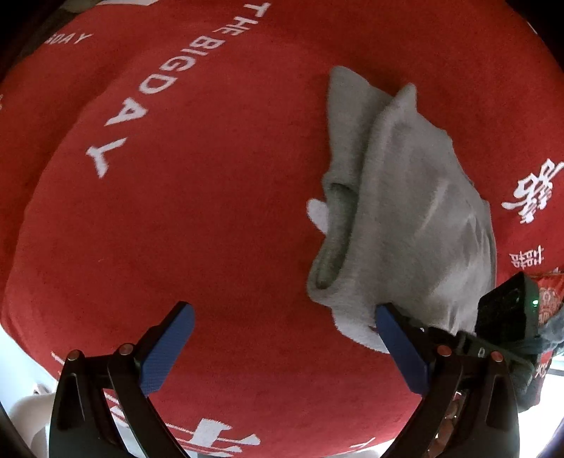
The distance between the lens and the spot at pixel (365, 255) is 5 in.
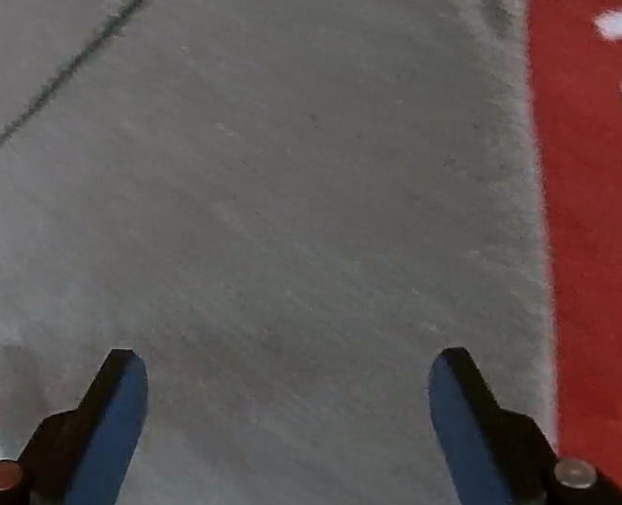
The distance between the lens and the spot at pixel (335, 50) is 7 in.
